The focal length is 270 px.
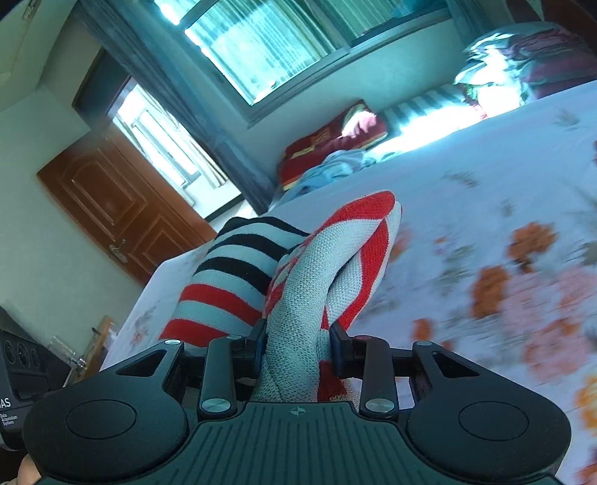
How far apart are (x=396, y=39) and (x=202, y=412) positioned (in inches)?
73.67

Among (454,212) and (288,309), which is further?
(454,212)

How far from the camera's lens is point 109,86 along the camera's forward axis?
1.596m

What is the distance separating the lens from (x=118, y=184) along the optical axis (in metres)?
2.026

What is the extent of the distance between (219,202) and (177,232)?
127.5 cm

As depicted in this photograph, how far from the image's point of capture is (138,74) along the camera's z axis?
1.386 meters

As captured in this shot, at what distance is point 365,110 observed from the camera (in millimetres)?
1350

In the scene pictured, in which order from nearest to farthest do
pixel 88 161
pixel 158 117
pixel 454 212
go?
1. pixel 454 212
2. pixel 88 161
3. pixel 158 117

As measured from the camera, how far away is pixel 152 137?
3640mm

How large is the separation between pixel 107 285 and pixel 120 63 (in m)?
1.744

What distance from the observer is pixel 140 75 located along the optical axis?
1391 millimetres

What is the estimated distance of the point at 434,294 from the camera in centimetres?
24.2

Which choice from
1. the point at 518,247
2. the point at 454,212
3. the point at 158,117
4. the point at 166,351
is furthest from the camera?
the point at 158,117

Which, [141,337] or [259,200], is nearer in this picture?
[141,337]

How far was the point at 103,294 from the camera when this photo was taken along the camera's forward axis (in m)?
1.850

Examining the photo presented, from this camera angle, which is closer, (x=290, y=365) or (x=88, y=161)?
(x=290, y=365)

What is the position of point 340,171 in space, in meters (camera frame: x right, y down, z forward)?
(0.137, -0.276, 0.842)

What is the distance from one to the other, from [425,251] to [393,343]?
11.1 cm

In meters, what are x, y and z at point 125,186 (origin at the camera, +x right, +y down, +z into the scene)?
(-1.522, -0.638, 2.076)

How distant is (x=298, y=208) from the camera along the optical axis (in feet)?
1.778

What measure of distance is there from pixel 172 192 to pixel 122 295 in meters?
1.104

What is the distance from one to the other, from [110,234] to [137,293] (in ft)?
1.828

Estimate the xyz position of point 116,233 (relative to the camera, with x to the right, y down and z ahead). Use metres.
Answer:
(-1.488, -0.206, 1.957)
